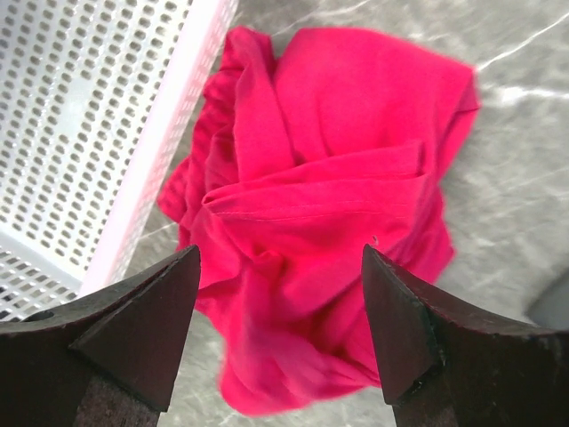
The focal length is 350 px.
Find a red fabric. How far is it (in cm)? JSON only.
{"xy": [324, 146], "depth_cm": 20.2}
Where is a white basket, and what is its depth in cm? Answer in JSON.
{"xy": [103, 76], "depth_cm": 28.5}
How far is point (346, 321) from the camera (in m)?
0.21
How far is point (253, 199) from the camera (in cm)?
20.2
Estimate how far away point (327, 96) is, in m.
0.20
